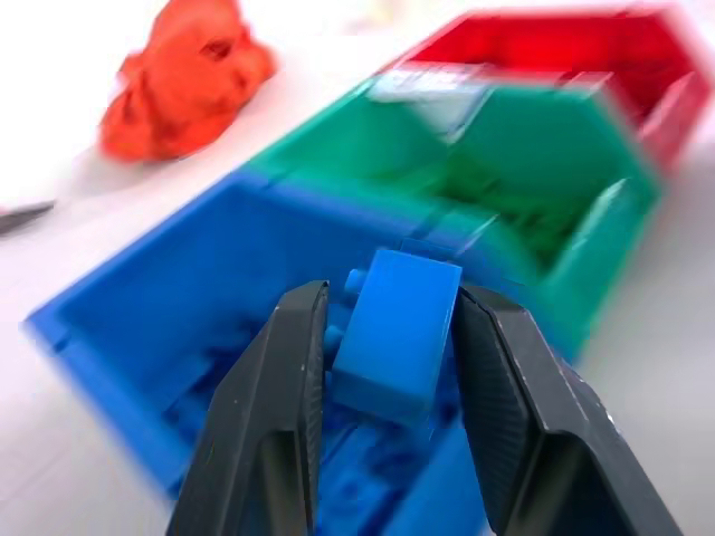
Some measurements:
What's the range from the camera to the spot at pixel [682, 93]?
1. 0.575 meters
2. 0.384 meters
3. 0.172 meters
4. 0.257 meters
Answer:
4
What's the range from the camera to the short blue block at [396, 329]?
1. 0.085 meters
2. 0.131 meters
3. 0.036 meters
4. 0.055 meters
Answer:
1
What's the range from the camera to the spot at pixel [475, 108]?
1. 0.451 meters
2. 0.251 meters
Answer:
2
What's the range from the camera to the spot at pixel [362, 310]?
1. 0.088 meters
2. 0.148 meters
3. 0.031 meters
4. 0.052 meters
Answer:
1
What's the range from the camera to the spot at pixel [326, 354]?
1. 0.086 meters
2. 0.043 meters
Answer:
1
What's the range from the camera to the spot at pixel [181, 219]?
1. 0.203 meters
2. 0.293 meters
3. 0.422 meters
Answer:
1
